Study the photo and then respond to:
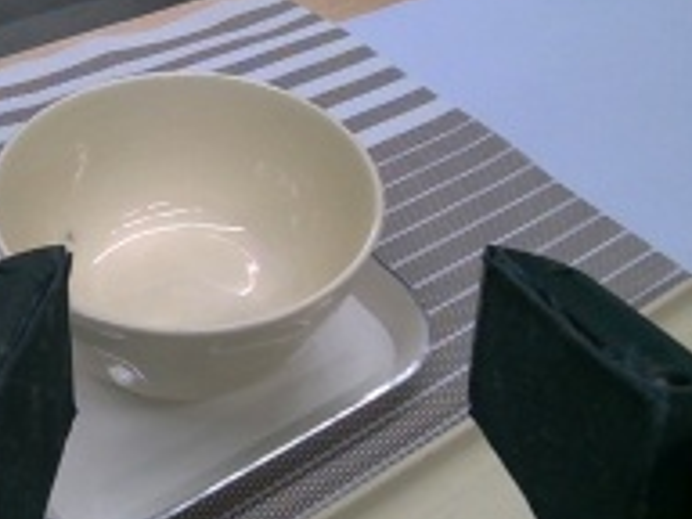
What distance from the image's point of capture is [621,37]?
1.562ft

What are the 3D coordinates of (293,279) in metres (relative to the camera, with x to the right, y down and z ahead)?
(-0.020, 0.007, 0.288)

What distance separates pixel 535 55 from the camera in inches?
17.73

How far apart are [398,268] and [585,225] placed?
0.089 m

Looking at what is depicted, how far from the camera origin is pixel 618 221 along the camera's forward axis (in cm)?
36.0

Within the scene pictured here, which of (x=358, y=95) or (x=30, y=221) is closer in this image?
(x=30, y=221)

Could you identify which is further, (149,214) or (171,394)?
(149,214)

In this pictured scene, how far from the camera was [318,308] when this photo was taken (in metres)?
0.218

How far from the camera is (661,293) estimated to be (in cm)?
33.3

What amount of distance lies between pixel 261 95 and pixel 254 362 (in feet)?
0.334

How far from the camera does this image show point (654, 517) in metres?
0.078

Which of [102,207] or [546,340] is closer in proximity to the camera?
[546,340]

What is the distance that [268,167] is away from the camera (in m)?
0.285

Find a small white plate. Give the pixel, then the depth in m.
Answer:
(275, 401), 0.263 m

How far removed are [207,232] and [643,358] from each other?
0.795ft

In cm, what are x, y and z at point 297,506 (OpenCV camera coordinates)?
(-1.5, 7.5, 24.0)

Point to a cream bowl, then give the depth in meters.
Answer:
(185, 225), 0.290 meters

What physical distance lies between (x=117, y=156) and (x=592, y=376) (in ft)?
0.724

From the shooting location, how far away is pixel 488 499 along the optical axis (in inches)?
9.94
